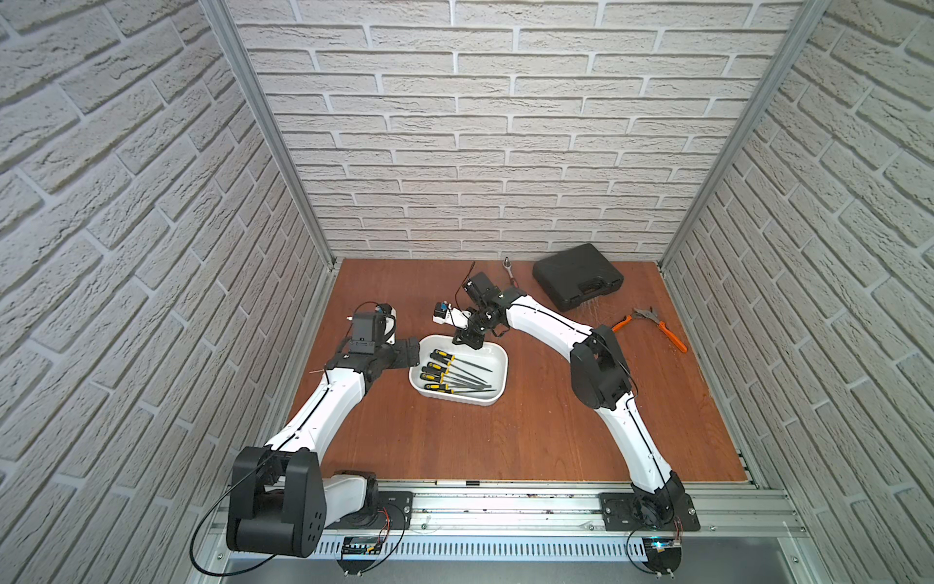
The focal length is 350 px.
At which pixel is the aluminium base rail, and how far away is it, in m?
(509, 524), 0.752 m
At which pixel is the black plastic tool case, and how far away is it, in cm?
(570, 278), 113.9 cm
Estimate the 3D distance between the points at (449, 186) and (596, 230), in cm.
51.1
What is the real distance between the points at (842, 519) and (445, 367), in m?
0.856
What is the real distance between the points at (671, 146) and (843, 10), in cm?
35.8
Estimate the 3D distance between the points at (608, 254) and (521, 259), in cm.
31.0
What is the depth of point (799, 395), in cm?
73.9
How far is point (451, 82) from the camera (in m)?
0.826
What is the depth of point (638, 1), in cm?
71.2
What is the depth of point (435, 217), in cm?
113.1
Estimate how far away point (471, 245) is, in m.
1.217
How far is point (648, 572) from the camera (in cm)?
70.0
